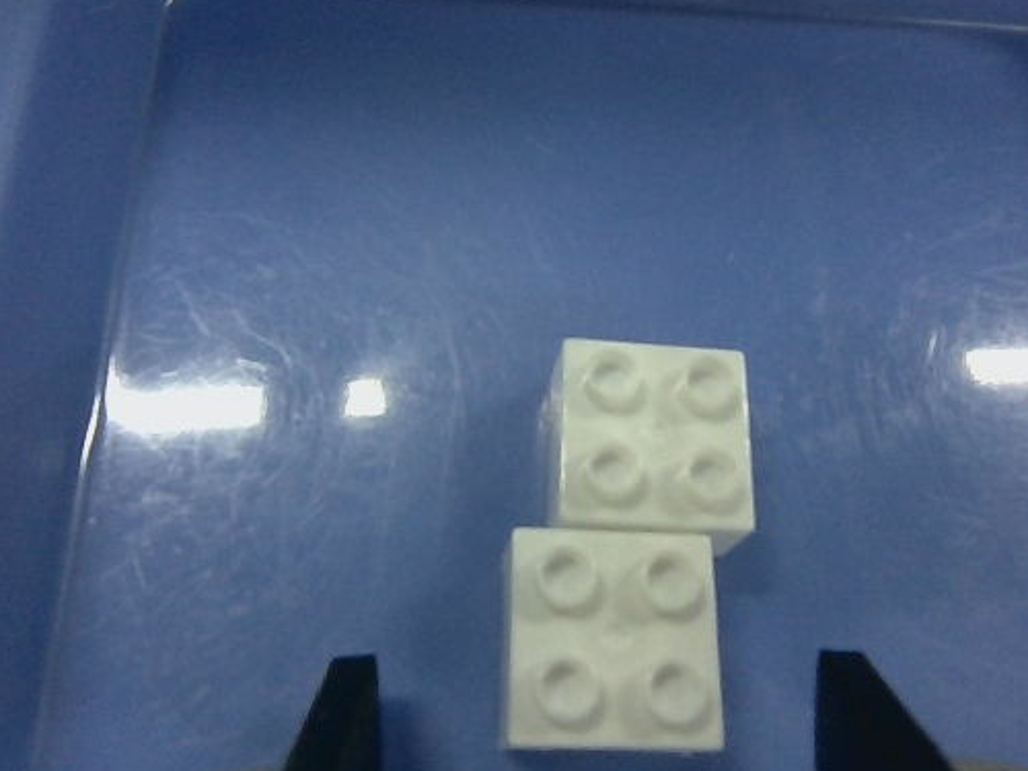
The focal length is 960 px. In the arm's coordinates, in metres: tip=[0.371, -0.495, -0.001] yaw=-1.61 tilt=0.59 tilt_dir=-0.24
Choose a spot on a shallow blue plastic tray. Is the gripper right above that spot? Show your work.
Shallow blue plastic tray: at (48, 334)
Going straight down, the gripper lands at: (594, 695)
Error right in the image ≈ -0.094 m
Error up in the image ≈ 0.056 m
Image right, in the arm's axes = (cos(yaw), sin(yaw)) = (cos(-1.61), sin(-1.61)) = (-0.039, -0.999)
Image up, in the arm's axes = (-sin(yaw), cos(yaw)) = (0.999, -0.039)
Move = error right × image right + error up × image up = -0.094 × (-0.039, -0.999) + 0.056 × (0.999, -0.039) = (0.060, 0.092) m
New position = tip + move = (0.371, -0.495) + (0.060, 0.092) = (0.431, -0.403) m
Distance to move = √(0.060² + 0.092²) = 0.110 m
Lined up (within 0.02 m)? 0.110 ≥ 0.02, so no
